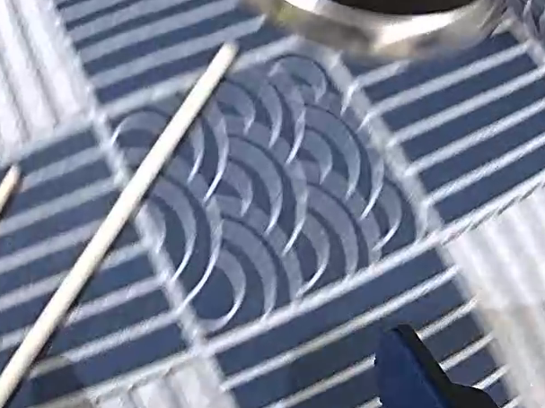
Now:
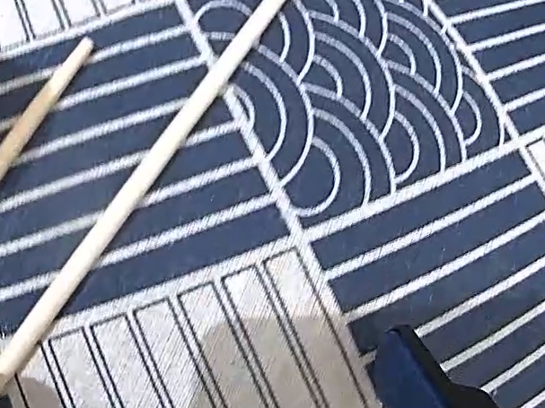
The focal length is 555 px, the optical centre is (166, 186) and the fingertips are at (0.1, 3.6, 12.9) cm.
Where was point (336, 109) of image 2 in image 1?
[244, 222]
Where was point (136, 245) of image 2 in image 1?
[58, 358]
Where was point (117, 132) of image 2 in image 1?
[40, 259]
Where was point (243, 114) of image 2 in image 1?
[154, 232]
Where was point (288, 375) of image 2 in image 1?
out of view
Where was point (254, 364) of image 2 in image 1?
out of view
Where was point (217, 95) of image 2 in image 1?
[130, 215]
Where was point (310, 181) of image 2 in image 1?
[213, 296]
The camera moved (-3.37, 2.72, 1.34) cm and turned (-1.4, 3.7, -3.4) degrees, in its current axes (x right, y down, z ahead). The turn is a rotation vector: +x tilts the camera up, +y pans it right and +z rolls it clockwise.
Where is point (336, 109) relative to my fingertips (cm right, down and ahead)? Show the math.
Match in image 1: (244, 222)
Lens distortion: small
Corrected for the turn = (244, 222) rotated by (1.4, -3.7, 3.4) degrees = (206, 212)
Shift in x = 206 − 336 = -130 px
Pixels from centre = 206 − 166 = 40 px
Depth = (focal length × move right − pixels from centre × move ahead) / shift = (555 × (-3.37) − 40 × 1.34) / (-130) = (-1870.35 − 53.6) / (-130) = -1923.95 / (-130) = 14.8 cm
Right of the camera ≈ 4.7 cm
Down from the camera ≈ -2.1 cm
From the fingertips = (right, down, depth) − fingertips = (4.7, -2.1, 14.8) − (0.1, 3.6, 12.9) = (4.6, -5.7, 1.9) cm
Is that point where the fingertips would close? no
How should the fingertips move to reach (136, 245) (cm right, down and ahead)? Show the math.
Match in image 1: (58, 358)
Lens distortion: small
Corrected for the turn = (58, 358) rotated by (1.4, -3.7, 3.4) degrees = (11, 338)
Shift in x = 11 − 136 = -125 px
Pixels from centre = 11 − 166 = -155 px
Depth = (focal length × move right − pixels from centre × move ahead) / shift = (555 × (-3.37) − (-155) × 1.34) / (-125) = (-1870.35 − (-207.7)) / (-125) = -1662.65 / (-125) = 13.3 cm
Right of the camera = (x − centre x) × depth / focal length = (136 − 166) × 13.3 / 555 = -0.7 cm
Down from the camera = (y − centre y) × depth / focal length = (245 − 186) × 13.3 / 555 = 1.4 cm
From the fingertips = (right, down, depth) − fingertips = (-0.7, 1.4, 13.3) − (0.1, 3.6, 12.9) = (-0.8, -2.2, 0.4) cm
Is that point where the fingertips would close? no
